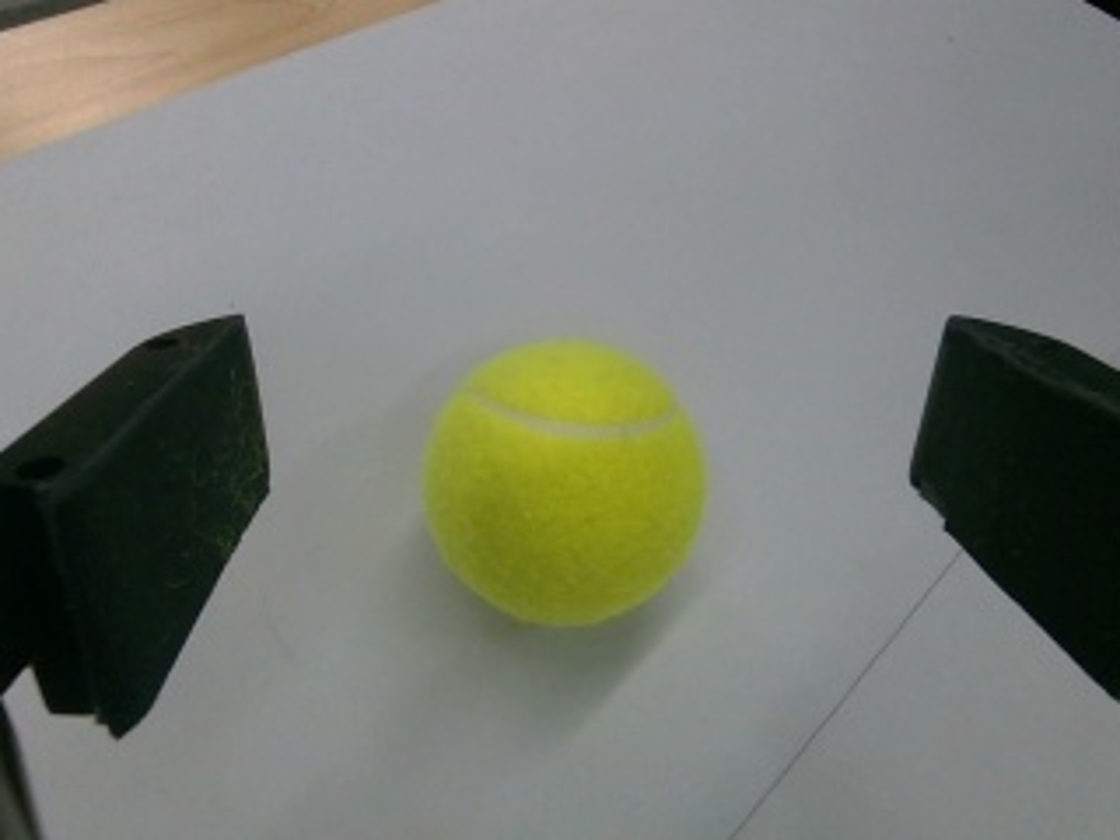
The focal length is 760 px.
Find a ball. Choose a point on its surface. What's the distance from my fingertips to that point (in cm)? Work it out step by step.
Where the fingertips would meet: pixel (575, 387), depth ≈ 10.8 cm
Ball: pixel (565, 481), depth ≈ 15.1 cm
Ahead = object depth − fingertip depth = 15.1 − 10.8 = 4.3 cm
Right of the fingertips ≈ 0.0 cm
Down from the fingertips ≈ 1.7 cm
Straight-line distance = √(ahead² + right² + down²) = √(4.3² + 0.0² + 1.7²) = 4.6 cm
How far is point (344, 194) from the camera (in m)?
0.267
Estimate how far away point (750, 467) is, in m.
0.230
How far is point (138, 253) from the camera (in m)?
0.241
